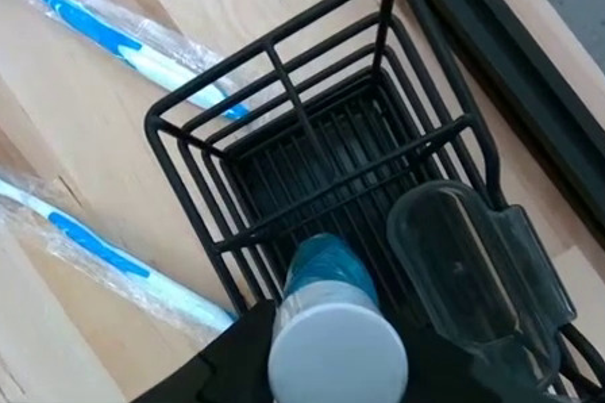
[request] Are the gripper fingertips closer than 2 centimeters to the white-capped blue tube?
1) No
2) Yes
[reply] 1
